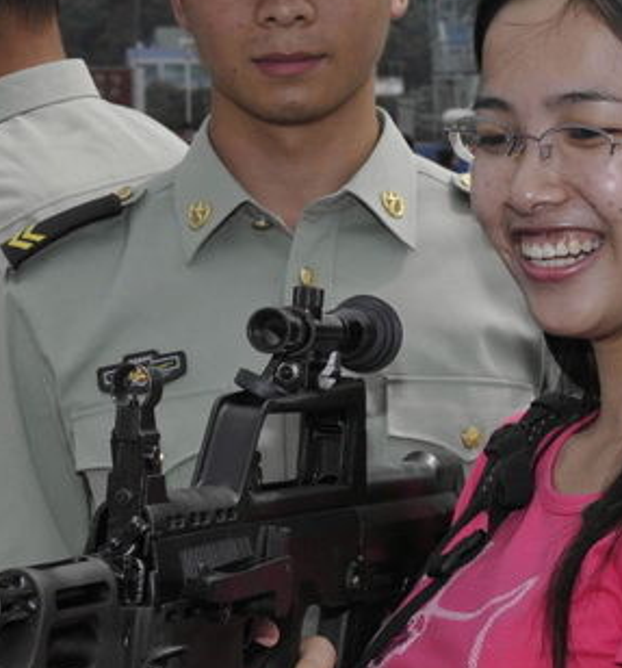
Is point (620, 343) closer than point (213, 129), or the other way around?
point (620, 343)

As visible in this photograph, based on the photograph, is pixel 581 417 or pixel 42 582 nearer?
pixel 42 582

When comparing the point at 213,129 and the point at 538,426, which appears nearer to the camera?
the point at 538,426

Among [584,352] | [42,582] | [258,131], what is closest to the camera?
[42,582]

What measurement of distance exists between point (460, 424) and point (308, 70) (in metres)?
0.45

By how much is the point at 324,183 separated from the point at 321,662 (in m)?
0.79

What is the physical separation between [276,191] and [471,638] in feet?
2.63

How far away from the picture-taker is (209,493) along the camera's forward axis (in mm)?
1505

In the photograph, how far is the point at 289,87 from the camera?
217 cm

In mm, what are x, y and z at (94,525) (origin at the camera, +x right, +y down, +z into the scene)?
(-170, 150, 1448)

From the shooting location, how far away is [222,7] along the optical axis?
7.23 ft

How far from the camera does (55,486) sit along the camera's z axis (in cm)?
212

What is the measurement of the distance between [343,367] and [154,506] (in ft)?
1.33

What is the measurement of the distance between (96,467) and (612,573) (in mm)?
711

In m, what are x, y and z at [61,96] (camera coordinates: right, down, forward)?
(-0.38, -0.37, 2.84)

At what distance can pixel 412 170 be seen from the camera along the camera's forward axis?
7.71 ft

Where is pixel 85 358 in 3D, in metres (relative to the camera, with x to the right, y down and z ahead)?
(-0.26, 0.03, 2.15)

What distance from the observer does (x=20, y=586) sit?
1.26 m

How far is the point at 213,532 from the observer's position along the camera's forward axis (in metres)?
1.49

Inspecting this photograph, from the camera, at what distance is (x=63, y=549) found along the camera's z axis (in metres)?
2.09

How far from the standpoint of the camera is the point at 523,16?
1.67 meters

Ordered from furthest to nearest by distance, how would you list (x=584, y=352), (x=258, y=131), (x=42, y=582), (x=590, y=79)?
(x=258, y=131) > (x=584, y=352) > (x=590, y=79) > (x=42, y=582)

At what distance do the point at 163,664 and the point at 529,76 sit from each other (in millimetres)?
621
